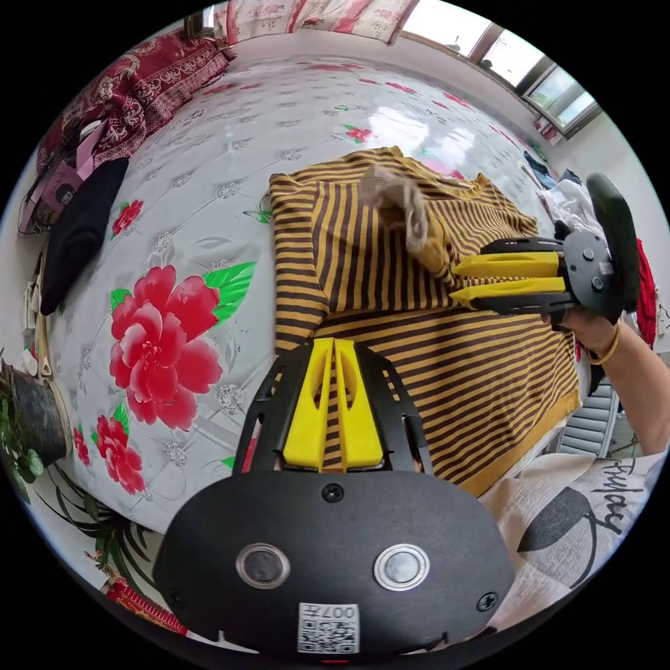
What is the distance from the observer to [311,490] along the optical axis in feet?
0.151

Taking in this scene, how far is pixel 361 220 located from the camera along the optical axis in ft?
0.627

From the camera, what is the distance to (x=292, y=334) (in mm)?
164

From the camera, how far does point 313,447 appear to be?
0.208 ft

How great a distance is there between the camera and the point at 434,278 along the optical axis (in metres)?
0.192

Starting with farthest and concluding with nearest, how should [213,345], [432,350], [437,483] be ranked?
[432,350], [213,345], [437,483]

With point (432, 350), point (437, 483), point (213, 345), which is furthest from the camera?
point (432, 350)

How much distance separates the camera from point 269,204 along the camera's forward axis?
0.192 m

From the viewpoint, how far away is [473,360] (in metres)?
0.200

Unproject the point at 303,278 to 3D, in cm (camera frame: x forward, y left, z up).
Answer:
(17.5, 3.0, 5.8)

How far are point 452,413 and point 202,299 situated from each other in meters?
0.297

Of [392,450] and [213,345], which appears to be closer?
[392,450]

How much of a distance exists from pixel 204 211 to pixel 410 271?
0.850ft

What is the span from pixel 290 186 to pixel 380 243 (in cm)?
12.1

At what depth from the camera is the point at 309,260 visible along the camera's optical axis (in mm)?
177

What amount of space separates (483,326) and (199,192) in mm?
419

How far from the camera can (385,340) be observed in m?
0.189

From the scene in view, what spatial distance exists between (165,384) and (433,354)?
290mm

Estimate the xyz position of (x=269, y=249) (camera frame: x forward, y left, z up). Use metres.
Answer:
(0.187, 0.071, 0.096)

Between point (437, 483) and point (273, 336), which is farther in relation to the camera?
point (273, 336)

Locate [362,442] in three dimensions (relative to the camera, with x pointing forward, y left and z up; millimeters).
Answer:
(65, -9, -37)

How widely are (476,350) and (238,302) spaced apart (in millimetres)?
271

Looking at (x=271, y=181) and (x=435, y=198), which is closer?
(x=271, y=181)
